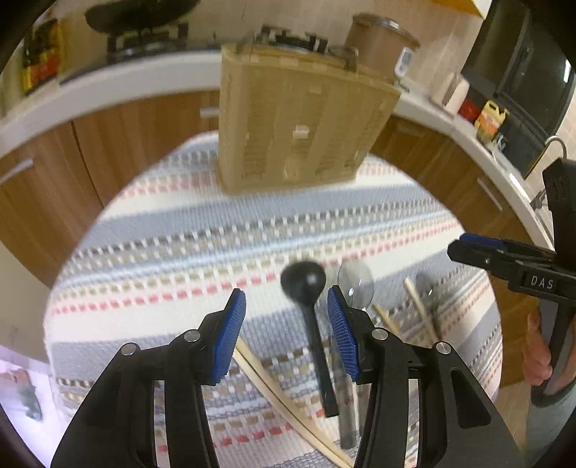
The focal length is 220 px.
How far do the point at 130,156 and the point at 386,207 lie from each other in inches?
16.87

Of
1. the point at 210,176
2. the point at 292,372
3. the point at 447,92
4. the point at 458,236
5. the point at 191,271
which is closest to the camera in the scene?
the point at 292,372

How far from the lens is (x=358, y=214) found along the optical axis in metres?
0.260

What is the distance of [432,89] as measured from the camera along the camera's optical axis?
2.670ft

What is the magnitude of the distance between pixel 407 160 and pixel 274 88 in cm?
71.6

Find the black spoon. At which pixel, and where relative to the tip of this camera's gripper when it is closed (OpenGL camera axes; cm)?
(305, 288), offset (1.5, -0.5, -4.4)

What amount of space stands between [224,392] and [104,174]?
41.0 centimetres

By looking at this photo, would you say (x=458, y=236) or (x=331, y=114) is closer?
(x=331, y=114)

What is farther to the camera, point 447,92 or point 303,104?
point 447,92

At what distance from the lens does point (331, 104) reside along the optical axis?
0.169 metres

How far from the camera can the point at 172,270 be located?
17.3 centimetres

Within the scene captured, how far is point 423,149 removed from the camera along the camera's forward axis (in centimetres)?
65.5

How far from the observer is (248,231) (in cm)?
21.3

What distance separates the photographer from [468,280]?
0.248m

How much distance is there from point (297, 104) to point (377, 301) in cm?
19.6

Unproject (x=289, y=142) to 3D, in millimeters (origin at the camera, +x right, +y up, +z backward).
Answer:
(2, 92, -196)

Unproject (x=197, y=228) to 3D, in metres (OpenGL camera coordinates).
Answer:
(-0.087, 0.010, -0.202)

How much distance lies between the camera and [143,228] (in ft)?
0.612
